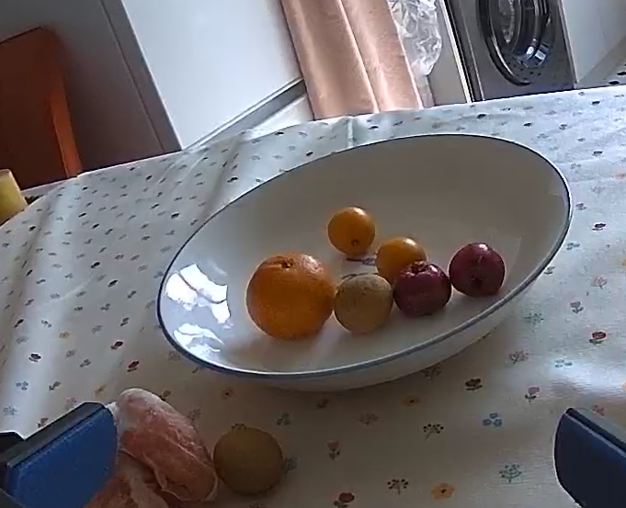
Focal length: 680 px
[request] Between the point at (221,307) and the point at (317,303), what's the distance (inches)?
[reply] 2.4 inches
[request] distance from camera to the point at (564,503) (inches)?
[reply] 8.2 inches
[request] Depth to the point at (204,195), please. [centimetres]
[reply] 53.9 centimetres
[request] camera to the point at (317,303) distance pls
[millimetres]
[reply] 317 millimetres
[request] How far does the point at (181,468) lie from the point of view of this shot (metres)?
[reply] 0.245 metres
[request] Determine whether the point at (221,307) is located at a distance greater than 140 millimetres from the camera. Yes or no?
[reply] yes
